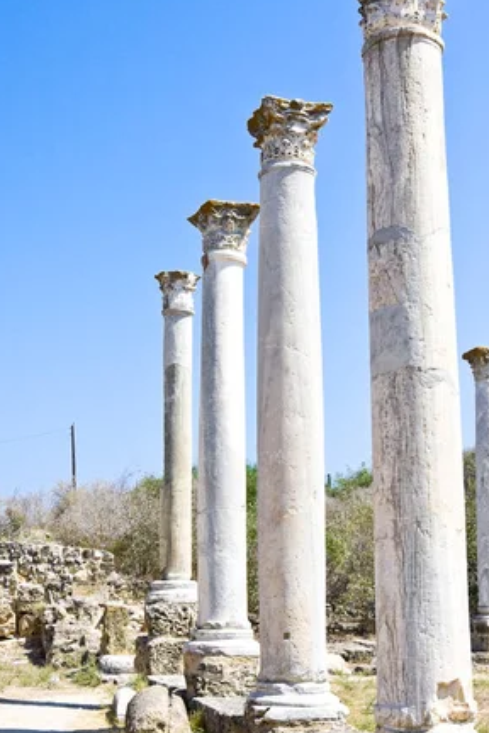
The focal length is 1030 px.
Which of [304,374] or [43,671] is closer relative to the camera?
[304,374]

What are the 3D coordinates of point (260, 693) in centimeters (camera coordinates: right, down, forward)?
(14, 283, 891)

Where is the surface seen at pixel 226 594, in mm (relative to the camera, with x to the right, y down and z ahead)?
(-207, 2653, 11957)

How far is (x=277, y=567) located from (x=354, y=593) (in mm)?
20525

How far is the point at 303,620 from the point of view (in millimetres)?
8835

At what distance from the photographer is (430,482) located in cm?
635

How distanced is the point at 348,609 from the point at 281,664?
20.5m

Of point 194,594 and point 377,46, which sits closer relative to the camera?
point 377,46

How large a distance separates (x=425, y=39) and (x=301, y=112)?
3013mm

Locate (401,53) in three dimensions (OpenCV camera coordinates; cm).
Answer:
(105, -210, 693)

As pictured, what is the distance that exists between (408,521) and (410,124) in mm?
2585

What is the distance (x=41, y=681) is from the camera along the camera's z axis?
1739 cm

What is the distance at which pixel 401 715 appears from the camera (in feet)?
20.0

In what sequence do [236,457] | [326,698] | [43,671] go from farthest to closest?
1. [43,671]
2. [236,457]
3. [326,698]

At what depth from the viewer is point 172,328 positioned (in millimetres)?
17420

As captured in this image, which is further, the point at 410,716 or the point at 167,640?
the point at 167,640

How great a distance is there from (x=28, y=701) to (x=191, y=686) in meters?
4.69

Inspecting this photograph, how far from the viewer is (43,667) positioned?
18932mm

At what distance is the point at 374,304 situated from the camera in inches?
267

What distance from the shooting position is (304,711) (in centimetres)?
853

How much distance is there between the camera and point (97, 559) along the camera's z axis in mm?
25269

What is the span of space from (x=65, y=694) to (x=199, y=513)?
19.0 feet

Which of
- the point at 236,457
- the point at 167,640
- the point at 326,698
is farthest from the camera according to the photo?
the point at 167,640
